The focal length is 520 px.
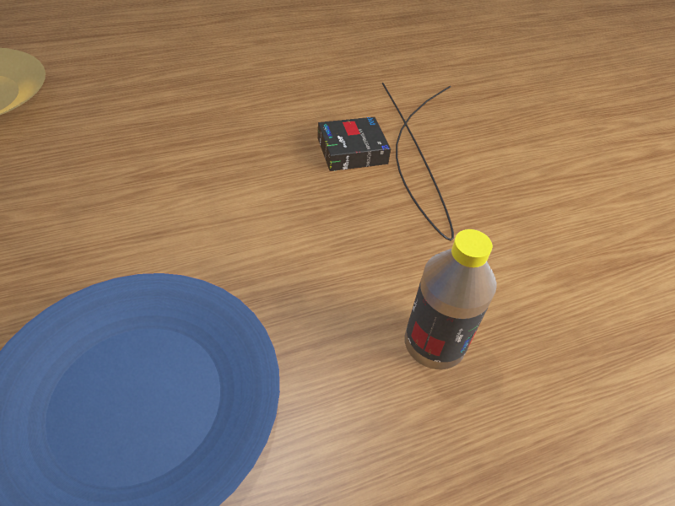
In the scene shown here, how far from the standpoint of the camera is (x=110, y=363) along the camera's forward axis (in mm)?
498

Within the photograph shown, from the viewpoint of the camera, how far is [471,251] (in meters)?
0.417

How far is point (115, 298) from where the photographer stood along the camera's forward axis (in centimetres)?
53.1

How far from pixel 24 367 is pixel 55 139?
360 millimetres

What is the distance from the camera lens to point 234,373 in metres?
0.494

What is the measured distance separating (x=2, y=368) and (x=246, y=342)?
0.709ft

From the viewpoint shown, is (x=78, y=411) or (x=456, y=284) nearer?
(x=456, y=284)

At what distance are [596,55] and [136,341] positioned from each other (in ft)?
3.012

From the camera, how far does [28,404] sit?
463 mm

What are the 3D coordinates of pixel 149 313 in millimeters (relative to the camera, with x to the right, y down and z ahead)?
(-190, 61, 531)

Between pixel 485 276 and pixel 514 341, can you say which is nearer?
pixel 485 276

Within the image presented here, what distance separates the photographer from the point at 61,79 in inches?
31.60

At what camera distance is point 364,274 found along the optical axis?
592 millimetres

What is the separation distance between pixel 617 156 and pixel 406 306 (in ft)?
1.422

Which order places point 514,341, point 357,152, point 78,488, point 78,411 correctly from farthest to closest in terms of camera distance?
point 357,152 → point 514,341 → point 78,411 → point 78,488

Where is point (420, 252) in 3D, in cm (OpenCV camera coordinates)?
(9.8, -0.1, 61.8)

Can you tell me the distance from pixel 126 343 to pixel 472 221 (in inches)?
16.65

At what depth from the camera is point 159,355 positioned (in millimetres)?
506

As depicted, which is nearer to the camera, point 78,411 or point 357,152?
point 78,411

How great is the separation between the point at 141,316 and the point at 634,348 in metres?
0.510

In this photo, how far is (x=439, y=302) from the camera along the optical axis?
1.459ft

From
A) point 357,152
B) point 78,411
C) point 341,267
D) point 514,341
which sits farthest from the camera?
point 357,152

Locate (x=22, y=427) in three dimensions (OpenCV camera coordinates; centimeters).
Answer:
(-27.0, 14.9, 44.9)
